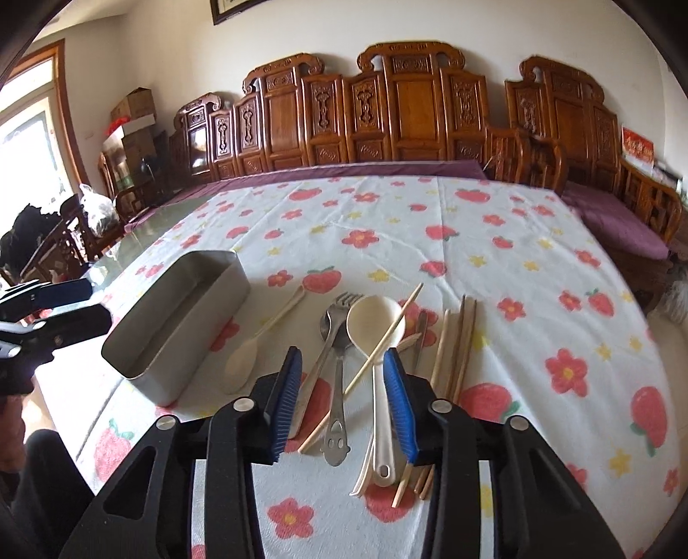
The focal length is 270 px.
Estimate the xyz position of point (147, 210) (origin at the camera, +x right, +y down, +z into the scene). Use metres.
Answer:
(-1.297, -0.531, 1.351)

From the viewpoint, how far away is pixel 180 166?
156.3 centimetres

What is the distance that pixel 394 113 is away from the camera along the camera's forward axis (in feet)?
3.40

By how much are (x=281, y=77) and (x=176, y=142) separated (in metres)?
0.99

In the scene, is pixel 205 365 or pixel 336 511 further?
pixel 205 365

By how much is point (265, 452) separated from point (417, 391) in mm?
55

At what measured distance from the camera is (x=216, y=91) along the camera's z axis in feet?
4.03

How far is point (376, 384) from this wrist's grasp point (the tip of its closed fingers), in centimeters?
10.0

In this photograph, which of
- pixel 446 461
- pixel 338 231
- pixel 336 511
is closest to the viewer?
pixel 446 461

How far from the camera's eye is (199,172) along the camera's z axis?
1538 millimetres

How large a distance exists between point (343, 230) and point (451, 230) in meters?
0.18

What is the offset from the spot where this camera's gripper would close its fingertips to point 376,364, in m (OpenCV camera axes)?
(0.029, 0.030, 0.099)

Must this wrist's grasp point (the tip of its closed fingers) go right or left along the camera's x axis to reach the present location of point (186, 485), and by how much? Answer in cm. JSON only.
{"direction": "left", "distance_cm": 4.5}

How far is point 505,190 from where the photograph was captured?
50.4cm

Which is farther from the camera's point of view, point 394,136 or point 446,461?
point 394,136

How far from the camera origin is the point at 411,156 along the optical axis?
1.12 metres

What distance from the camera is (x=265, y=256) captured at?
1.336 ft

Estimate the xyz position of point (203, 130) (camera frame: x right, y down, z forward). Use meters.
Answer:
(-0.948, -1.087, 1.378)

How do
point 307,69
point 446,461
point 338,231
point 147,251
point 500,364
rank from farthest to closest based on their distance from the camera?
point 307,69, point 147,251, point 338,231, point 500,364, point 446,461

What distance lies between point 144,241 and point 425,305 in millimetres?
775

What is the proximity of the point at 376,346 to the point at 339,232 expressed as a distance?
0.25 metres

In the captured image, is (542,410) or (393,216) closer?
(542,410)

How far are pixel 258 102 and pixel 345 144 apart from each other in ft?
2.02

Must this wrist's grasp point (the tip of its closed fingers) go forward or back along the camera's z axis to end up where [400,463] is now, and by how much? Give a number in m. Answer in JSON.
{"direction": "forward", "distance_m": 0.028}

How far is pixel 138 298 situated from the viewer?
1.264 feet

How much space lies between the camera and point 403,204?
47.9 cm

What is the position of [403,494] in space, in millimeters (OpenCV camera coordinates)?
(42, 141, 140)
